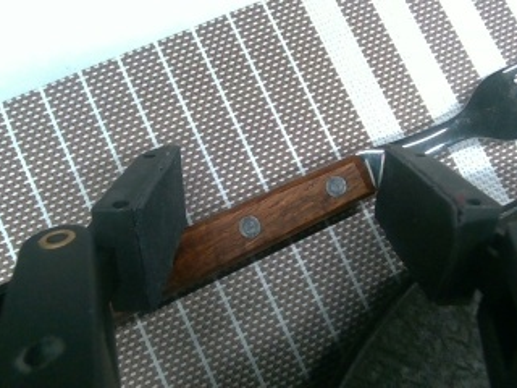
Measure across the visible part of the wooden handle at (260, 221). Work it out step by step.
Physical size ≈ 1.8 cm
Edges: (250, 201), (272, 244)
Size in pixels = √((272 − 250)² + (244 − 201)²) = 48 px
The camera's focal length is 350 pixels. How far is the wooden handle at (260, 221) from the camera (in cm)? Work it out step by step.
Distance = focal length × physical size ÷ size in pixels = 350 × 1.8 ÷ 48 = 13.1 cm
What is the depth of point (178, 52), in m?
0.145
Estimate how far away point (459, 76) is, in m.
0.150
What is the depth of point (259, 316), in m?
0.134
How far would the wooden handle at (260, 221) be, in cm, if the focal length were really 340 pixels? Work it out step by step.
Distance = focal length × physical size ÷ size in pixels = 340 × 1.8 ÷ 48 = 12.8 cm
